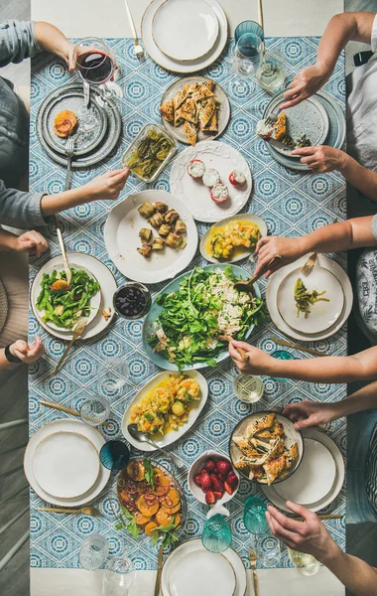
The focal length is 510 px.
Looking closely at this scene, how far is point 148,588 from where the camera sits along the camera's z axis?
2176mm

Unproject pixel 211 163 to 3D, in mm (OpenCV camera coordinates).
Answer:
(101, -584, 2197)

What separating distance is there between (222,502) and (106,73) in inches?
73.3

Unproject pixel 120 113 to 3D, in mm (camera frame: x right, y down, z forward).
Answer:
(-301, -814, 2236)

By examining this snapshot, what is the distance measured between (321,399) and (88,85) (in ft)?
5.56

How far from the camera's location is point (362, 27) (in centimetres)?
216

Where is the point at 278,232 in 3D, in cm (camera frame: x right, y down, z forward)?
(39, -28, 221)

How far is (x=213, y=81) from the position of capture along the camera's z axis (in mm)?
2191

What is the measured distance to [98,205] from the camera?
2.24 m

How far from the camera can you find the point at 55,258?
2209 mm

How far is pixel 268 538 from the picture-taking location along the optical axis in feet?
7.07

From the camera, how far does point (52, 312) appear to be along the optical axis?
7.05 feet

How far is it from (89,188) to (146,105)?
0.46 metres

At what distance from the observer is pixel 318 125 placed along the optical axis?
2184 millimetres

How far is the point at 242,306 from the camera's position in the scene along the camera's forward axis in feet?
6.95

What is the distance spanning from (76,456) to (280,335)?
40.5 inches

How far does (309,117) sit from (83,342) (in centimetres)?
138

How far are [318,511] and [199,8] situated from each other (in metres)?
2.22
